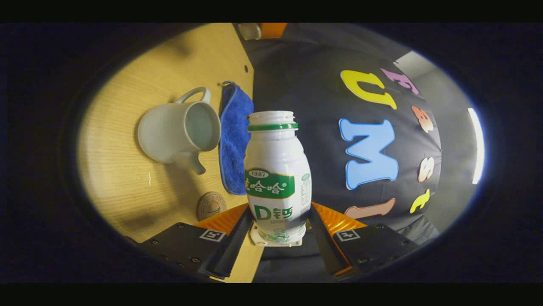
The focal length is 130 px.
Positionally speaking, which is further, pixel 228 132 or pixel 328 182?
pixel 328 182

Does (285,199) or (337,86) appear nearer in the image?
(285,199)

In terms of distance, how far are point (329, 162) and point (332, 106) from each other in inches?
11.89

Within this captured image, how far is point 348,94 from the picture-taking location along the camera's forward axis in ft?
1.515

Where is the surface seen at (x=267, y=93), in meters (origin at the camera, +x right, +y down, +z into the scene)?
(-0.021, -0.385, 0.536)

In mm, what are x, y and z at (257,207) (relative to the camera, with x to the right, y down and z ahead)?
(-13, 45, 110)

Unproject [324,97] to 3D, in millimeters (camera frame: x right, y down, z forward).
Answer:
(253, -361, 497)

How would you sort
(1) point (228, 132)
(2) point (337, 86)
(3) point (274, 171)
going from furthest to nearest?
(2) point (337, 86), (1) point (228, 132), (3) point (274, 171)

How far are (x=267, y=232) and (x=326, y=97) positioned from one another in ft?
2.093

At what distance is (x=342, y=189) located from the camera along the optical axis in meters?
0.519

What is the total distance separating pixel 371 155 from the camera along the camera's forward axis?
476 millimetres

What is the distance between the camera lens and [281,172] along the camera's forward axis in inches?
3.67

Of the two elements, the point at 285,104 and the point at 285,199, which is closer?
the point at 285,199

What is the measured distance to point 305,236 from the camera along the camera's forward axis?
0.526 metres

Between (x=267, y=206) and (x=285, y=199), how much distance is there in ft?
0.060

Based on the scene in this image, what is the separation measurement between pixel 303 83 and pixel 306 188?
2.071ft

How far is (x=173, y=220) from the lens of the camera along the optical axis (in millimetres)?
113

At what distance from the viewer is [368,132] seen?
18.52 inches

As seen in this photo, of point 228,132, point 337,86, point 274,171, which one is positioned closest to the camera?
point 274,171

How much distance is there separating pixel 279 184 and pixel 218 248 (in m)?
0.069

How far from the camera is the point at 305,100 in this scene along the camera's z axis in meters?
0.515

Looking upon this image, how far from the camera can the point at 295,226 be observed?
0.378 feet

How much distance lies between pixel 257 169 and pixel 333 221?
8.4 centimetres
